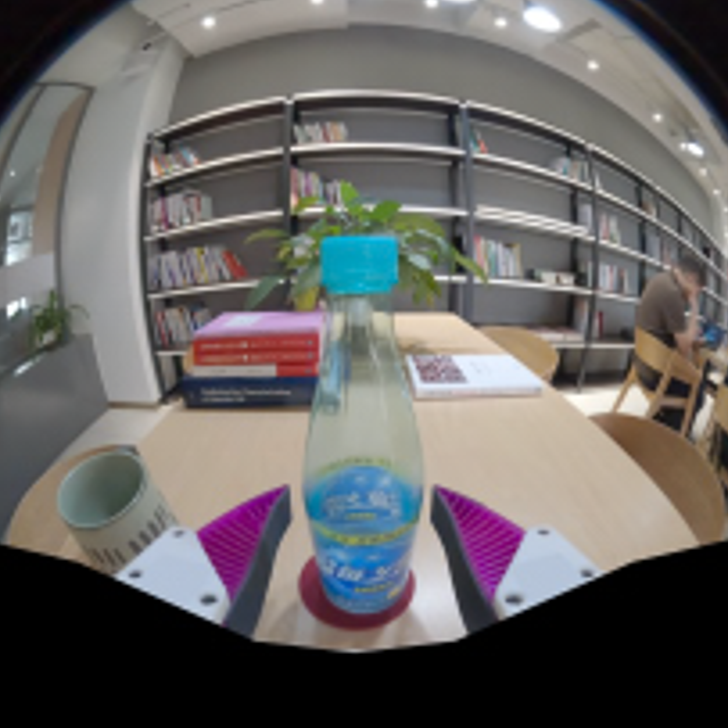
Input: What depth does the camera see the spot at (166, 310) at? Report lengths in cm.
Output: 189.7
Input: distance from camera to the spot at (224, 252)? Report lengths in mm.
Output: 1793
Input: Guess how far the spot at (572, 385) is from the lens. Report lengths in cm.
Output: 220.8
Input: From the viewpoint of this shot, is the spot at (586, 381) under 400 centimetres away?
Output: Yes
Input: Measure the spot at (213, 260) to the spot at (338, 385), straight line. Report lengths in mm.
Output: 2044
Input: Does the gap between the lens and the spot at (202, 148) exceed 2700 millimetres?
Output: No
